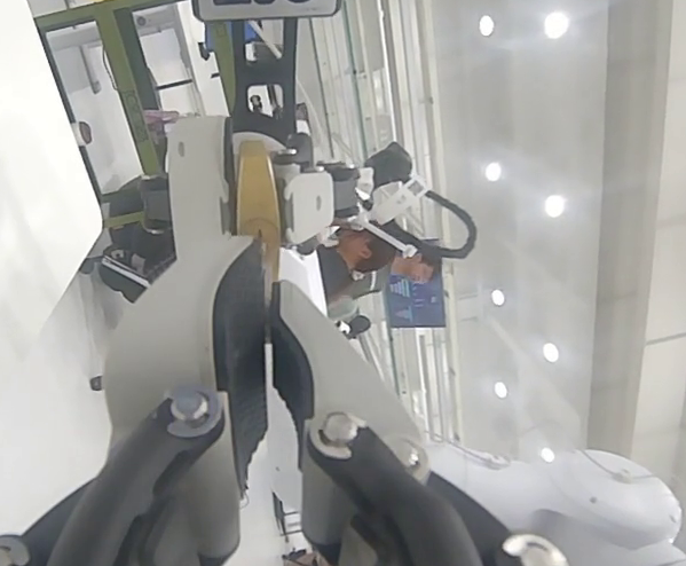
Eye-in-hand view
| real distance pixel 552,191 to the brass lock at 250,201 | 509 centimetres |
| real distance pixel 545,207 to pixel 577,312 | 97 centimetres |
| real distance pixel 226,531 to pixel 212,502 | 1 centimetre |
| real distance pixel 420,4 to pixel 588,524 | 529 centimetres |
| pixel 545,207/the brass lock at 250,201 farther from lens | Pixel 545,207 |
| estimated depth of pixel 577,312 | 508 centimetres |
